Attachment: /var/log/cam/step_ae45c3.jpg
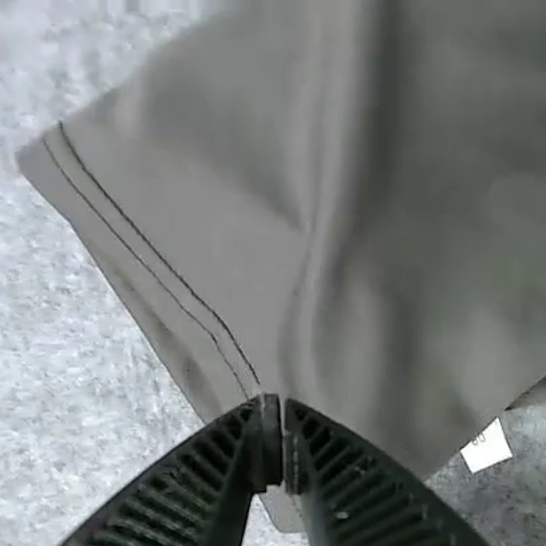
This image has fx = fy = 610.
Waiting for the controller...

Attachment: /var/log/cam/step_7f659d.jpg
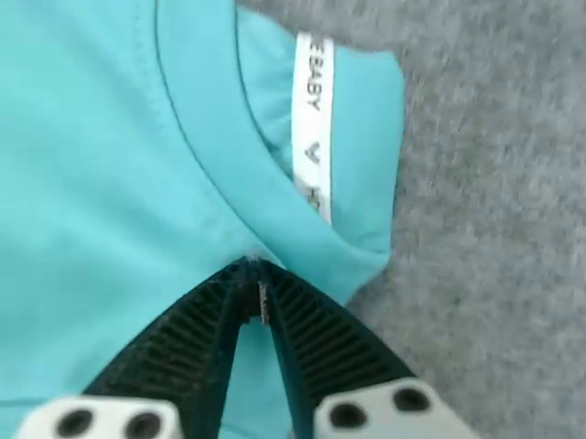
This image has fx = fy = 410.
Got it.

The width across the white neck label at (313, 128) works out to 1.3 centimeters.
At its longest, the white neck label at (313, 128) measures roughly 5.3 centimeters.
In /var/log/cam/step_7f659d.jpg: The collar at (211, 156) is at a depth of 13.5 centimeters.
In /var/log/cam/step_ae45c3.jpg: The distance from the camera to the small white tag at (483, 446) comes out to 21.7 centimeters.
